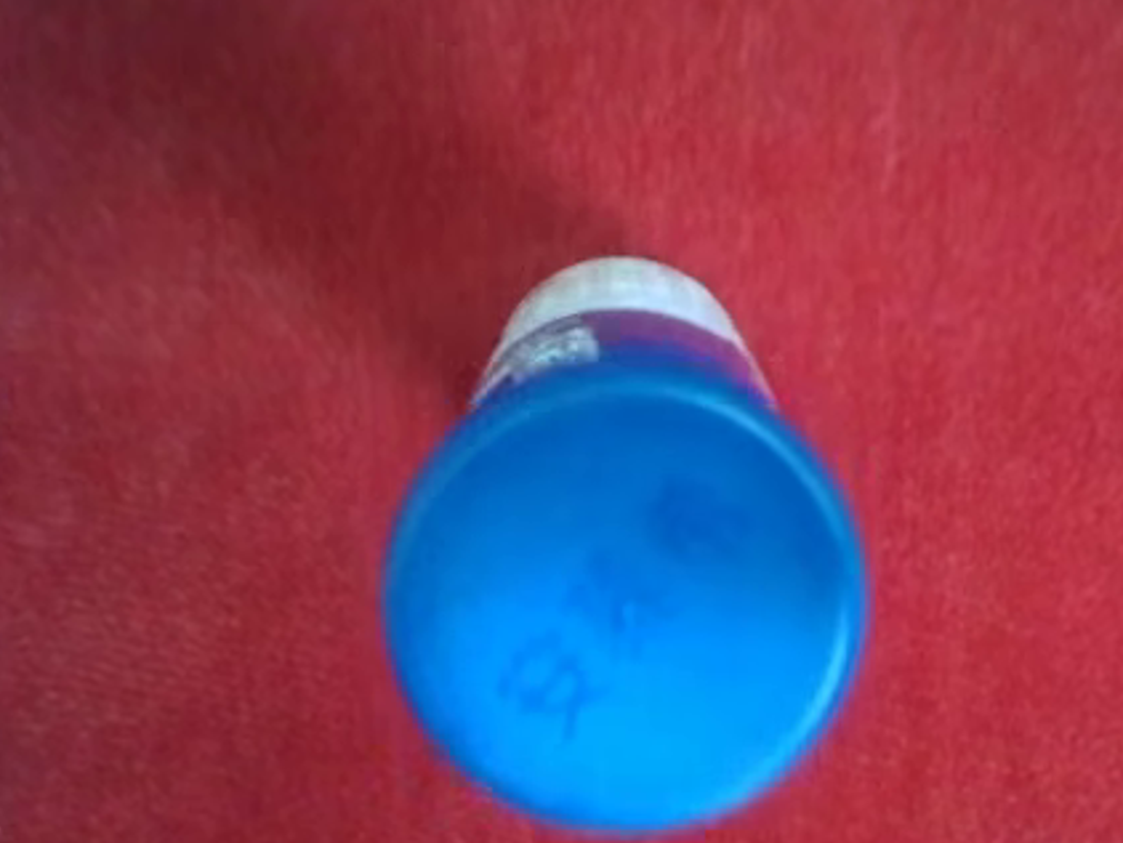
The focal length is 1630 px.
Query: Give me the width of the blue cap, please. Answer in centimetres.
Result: 4.9cm
